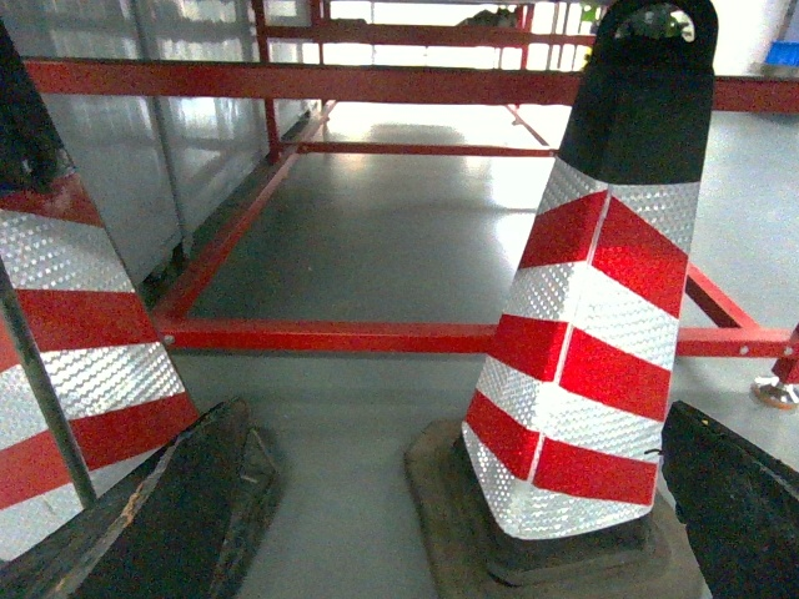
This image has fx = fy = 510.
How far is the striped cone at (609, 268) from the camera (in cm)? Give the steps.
Physical size ≈ 16.2 cm
Edge pixels: (524, 256), (684, 280)
Size in pixels = √((684 − 524)² + (280 − 256)²) = 162 px
Distance = focal length × physical size ÷ size in pixels = 510 × 16.2 ÷ 162 = 51.0 cm
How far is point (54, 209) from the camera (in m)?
0.434
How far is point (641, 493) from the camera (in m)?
0.583
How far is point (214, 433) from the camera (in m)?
0.087
